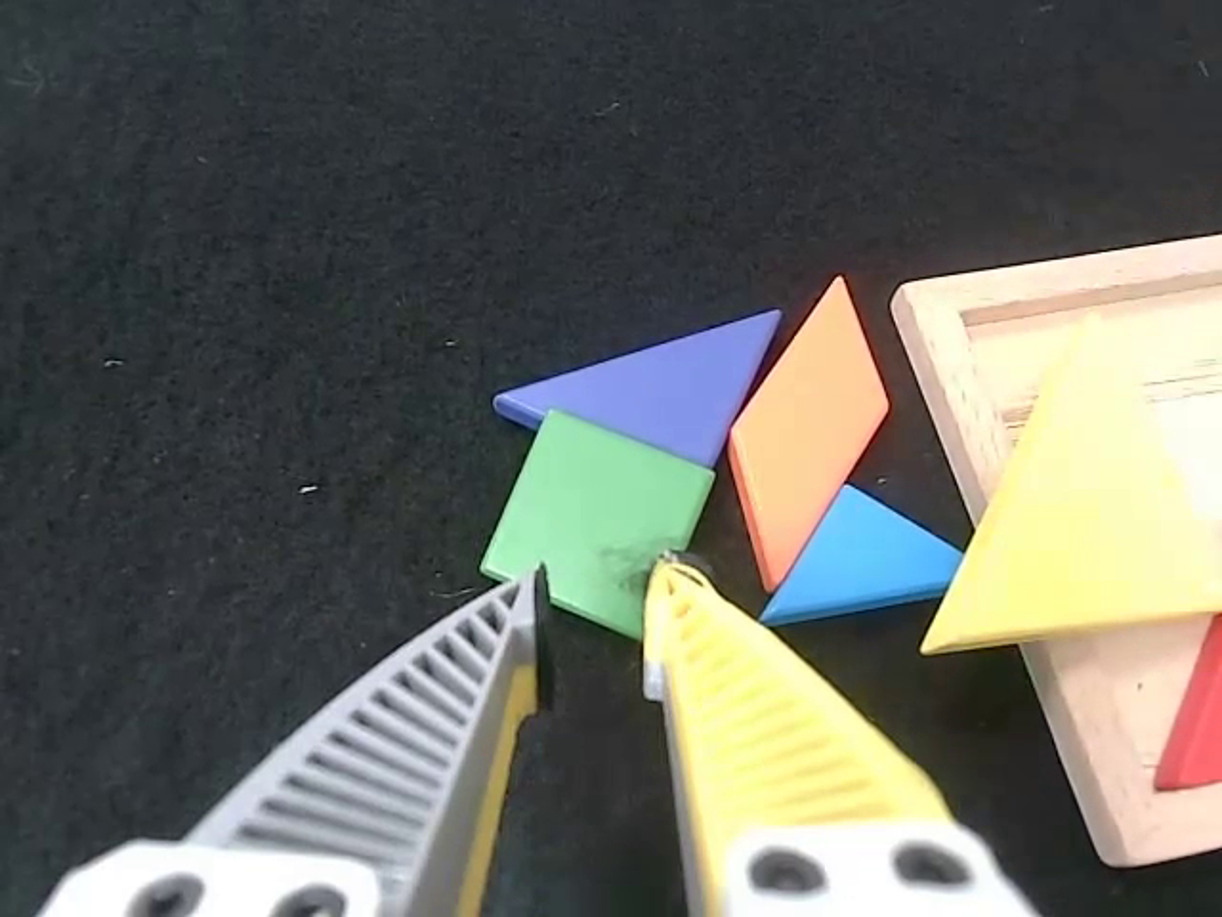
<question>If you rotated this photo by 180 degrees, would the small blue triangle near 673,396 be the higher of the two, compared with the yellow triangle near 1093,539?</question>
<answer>no</answer>
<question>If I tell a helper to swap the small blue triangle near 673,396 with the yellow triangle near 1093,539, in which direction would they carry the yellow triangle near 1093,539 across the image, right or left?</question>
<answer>left</answer>
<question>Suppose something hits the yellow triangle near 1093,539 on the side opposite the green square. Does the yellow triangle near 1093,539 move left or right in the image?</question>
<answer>left</answer>
